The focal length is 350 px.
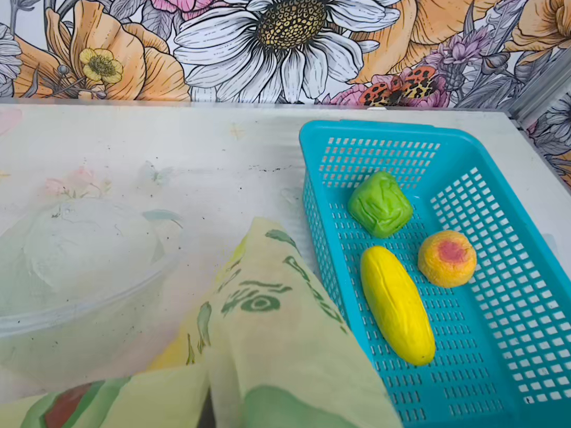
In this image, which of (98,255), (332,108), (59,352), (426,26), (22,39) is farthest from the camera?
(332,108)

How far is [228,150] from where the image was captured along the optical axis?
20.55 inches

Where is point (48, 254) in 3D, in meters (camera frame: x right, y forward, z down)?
(-0.268, 0.367, 0.043)

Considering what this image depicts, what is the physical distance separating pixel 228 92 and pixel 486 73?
502 mm

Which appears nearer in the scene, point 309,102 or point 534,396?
point 534,396

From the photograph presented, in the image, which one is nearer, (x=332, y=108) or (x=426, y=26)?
(x=426, y=26)

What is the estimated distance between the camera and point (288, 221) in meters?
0.487

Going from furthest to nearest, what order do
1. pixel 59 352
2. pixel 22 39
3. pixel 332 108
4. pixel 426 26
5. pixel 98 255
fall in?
pixel 332 108 → pixel 426 26 → pixel 22 39 → pixel 98 255 → pixel 59 352

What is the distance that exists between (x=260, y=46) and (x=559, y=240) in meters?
0.548

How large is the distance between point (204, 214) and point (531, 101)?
29.07 inches

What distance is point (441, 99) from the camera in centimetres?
74.8

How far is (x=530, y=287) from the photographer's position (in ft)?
1.486

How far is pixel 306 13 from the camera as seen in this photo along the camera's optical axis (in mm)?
507

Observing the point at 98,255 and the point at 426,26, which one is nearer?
the point at 98,255

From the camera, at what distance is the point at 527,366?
449 mm

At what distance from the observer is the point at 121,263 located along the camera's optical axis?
389 millimetres

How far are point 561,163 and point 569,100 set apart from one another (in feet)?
0.382

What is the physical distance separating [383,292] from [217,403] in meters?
0.365

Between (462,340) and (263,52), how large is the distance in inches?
18.00

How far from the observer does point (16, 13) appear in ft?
1.279

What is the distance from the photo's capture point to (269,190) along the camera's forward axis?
506 mm

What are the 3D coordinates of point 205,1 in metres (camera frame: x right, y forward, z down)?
(-0.109, 0.450, -0.270)

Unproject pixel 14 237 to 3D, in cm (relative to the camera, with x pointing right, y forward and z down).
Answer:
(-30.9, 36.4, 2.6)
